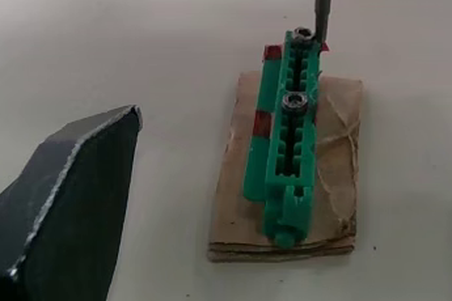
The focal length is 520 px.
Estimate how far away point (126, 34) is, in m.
0.15
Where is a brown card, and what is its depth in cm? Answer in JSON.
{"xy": [239, 241], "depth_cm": 9.5}
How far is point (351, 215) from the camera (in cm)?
10.0
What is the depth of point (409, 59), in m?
0.14
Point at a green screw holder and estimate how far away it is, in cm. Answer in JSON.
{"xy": [279, 179], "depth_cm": 9.2}
